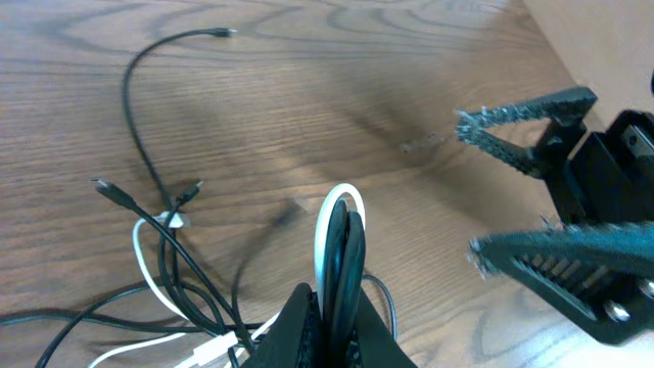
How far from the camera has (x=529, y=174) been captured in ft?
0.762

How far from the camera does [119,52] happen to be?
33.9 cm

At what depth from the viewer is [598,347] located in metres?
0.446

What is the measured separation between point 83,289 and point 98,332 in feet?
0.115

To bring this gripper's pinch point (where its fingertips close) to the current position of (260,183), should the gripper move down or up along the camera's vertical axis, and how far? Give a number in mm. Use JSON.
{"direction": "up", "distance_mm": 35}

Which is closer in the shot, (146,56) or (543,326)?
(146,56)

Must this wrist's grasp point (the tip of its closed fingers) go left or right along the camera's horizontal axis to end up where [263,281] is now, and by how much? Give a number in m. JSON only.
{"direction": "left", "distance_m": 0.061}

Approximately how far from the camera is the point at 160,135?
1.063 feet

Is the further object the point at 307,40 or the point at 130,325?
the point at 307,40

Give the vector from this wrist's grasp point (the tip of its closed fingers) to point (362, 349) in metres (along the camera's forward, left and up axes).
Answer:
(-0.033, -0.007, 0.003)

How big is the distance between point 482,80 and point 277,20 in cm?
36.7

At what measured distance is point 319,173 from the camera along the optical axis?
378 millimetres

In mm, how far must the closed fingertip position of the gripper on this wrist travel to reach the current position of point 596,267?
115

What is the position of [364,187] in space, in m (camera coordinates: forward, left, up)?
(0.395, -0.041, -0.004)

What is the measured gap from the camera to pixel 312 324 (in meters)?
0.077

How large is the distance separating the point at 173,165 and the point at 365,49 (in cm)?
32.0

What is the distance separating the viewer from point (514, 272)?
0.477ft

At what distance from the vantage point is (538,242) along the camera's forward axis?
13.5 centimetres

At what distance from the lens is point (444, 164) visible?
18.19 inches

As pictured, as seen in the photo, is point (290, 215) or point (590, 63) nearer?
point (290, 215)

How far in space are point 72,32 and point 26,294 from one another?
25.1 centimetres

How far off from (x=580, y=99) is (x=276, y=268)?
26.9 cm

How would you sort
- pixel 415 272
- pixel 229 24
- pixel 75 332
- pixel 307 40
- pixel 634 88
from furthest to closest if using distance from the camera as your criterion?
pixel 634 88 → pixel 307 40 → pixel 229 24 → pixel 415 272 → pixel 75 332

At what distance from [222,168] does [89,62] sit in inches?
6.48

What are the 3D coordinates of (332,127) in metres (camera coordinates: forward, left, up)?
(0.409, -0.004, 0.070)

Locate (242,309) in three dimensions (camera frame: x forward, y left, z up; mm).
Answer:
(294, 77, -111)

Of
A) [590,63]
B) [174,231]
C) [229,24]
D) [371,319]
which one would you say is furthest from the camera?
[590,63]
